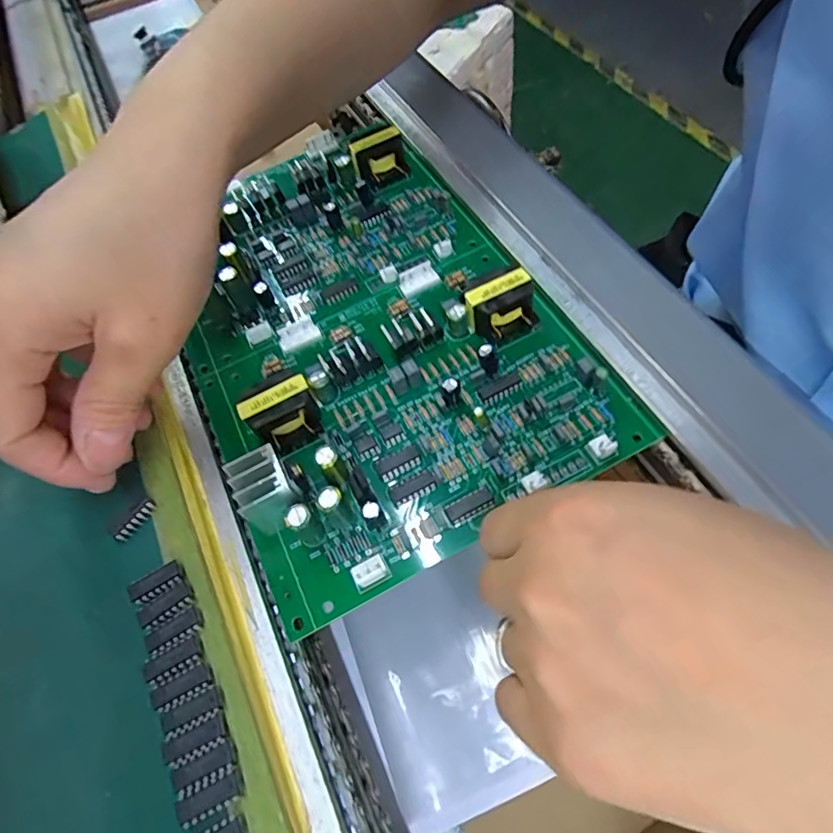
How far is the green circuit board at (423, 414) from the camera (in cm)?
25.0
